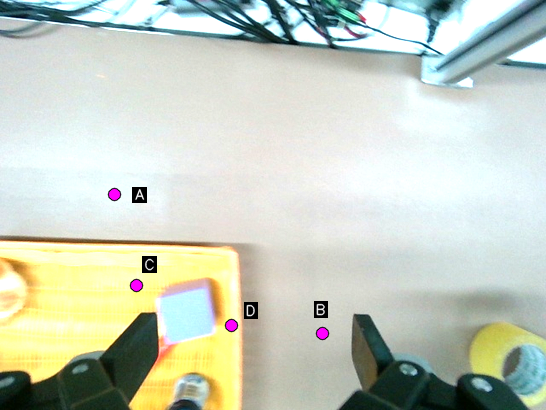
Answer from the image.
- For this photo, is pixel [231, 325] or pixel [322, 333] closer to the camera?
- Pixel [231, 325].
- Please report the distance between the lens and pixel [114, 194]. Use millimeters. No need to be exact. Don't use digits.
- Four hundred sixty-nine millimetres.
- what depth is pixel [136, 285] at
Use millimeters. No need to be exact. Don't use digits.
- Four hundred seventy-one millimetres.
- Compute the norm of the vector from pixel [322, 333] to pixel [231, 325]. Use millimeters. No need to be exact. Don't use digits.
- One hundred fifty-five millimetres.
